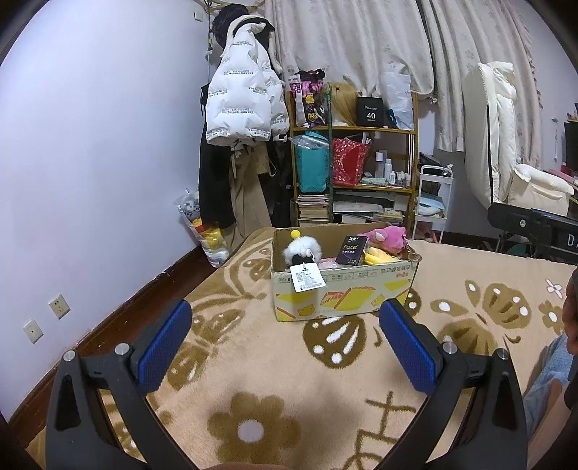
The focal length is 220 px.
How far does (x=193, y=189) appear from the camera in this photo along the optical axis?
4.176ft

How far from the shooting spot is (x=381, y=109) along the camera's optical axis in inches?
37.30

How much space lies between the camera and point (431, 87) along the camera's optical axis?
85.9cm

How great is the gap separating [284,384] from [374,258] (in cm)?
24.4

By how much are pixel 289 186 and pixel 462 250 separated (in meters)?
1.019

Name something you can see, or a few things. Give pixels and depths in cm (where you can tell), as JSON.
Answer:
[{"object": "cardboard box", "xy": [347, 293], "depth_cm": 33.7}, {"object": "wooden shelf", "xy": [373, 188], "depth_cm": 111.6}, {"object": "paper tag", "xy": [307, 278], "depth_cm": 29.9}, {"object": "pink plush", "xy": [388, 237], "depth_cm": 35.4}, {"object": "coat rack", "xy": [242, 105], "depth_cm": 82.0}, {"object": "yellow plush", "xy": [379, 257]}]

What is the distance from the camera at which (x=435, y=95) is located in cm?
91.6

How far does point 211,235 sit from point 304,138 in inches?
29.13

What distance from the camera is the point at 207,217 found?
3.764ft

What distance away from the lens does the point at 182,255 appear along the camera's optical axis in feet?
4.192

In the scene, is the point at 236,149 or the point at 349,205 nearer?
the point at 236,149

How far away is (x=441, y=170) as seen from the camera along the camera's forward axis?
0.914 meters

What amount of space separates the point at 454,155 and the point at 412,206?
0.536 metres

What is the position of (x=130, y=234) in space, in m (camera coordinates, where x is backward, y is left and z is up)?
(-0.922, 0.779, 0.007)

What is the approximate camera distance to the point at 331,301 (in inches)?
13.55

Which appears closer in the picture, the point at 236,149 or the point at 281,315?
the point at 281,315

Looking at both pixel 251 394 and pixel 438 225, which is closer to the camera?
pixel 251 394

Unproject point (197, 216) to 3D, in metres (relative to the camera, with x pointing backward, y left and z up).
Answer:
(-1.157, 0.485, 0.109)
